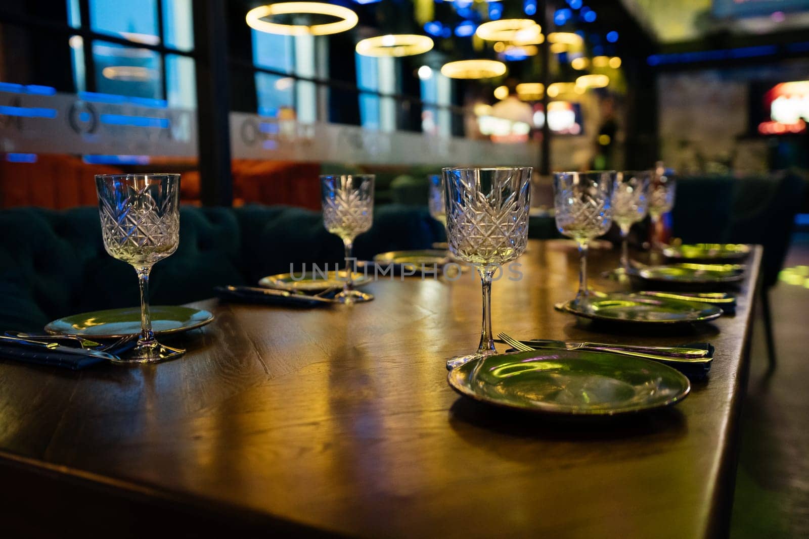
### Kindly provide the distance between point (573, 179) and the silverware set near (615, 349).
39.0 centimetres

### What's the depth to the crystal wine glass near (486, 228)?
103.8 centimetres

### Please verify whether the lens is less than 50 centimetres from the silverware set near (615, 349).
no

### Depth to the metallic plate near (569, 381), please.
91.4 centimetres

